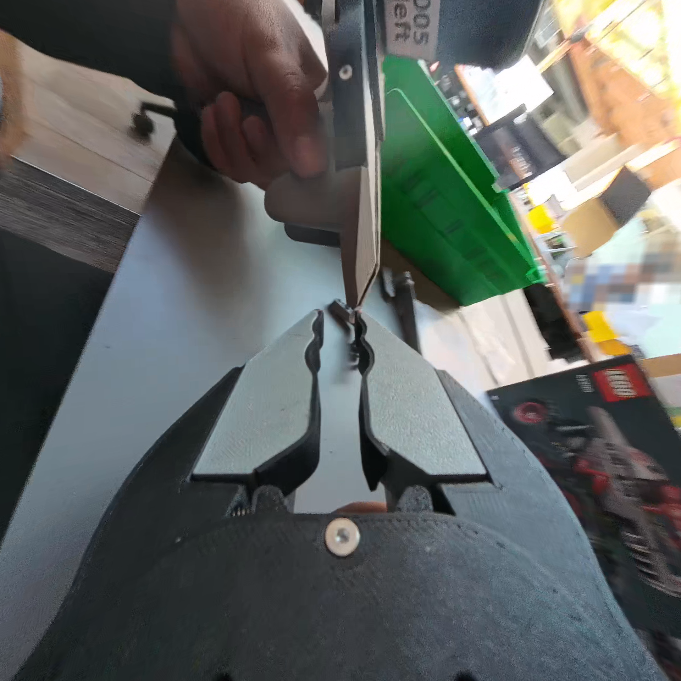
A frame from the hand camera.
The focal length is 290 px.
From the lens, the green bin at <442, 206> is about 11.4 inches away.
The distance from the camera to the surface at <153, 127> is 42.0 inches.
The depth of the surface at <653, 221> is 182.8 inches.
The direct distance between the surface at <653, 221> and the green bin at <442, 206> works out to 269.9 inches.
